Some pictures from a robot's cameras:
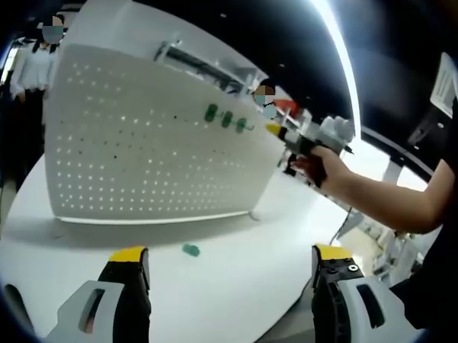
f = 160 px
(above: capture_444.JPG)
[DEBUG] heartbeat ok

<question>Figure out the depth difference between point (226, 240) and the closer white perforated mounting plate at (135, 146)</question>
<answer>0.177 metres</answer>
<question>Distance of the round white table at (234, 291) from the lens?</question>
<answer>0.290 metres</answer>
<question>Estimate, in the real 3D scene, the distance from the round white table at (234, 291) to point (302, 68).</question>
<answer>3.699 metres</answer>
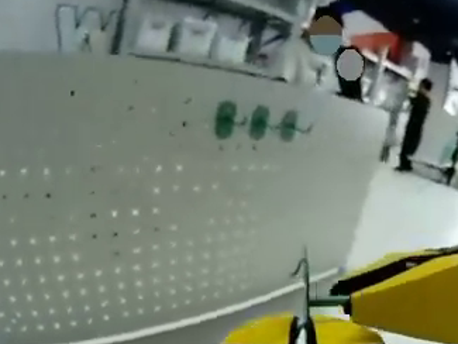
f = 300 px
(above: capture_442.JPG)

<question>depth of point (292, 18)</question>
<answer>2.487 metres</answer>
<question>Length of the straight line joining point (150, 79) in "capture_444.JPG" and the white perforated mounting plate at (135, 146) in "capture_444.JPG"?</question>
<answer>0.133 metres</answer>
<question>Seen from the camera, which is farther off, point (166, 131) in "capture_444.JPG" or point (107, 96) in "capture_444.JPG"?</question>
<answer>Point (166, 131) in "capture_444.JPG"</answer>
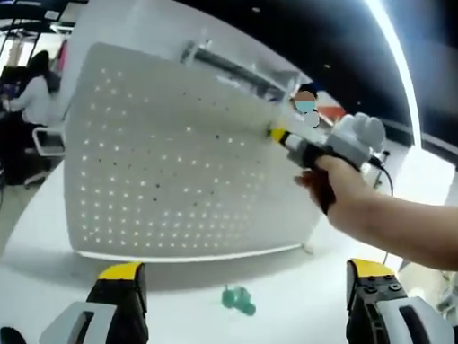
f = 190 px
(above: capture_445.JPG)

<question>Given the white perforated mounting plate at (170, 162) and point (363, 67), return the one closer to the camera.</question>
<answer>The white perforated mounting plate at (170, 162)</answer>
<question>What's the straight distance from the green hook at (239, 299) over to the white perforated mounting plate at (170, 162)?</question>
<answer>0.297 metres</answer>
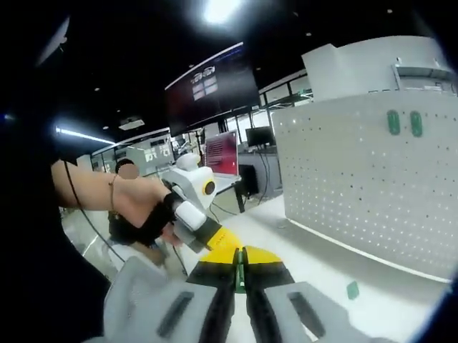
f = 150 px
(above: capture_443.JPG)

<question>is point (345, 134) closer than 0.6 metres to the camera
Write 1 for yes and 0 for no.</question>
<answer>1</answer>
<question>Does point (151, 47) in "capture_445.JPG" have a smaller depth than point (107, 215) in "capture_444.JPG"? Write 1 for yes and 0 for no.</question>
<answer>0</answer>
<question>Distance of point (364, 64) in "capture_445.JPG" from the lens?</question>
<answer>2.179 metres</answer>
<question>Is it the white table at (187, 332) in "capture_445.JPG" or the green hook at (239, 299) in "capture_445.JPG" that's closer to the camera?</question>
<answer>The white table</answer>
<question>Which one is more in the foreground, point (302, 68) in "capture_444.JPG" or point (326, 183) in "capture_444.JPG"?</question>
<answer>Point (326, 183) in "capture_444.JPG"</answer>
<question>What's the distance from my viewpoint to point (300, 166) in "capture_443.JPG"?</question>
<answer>0.400 metres</answer>
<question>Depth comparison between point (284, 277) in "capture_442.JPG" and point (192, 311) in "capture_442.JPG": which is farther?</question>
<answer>Point (284, 277) in "capture_442.JPG"</answer>
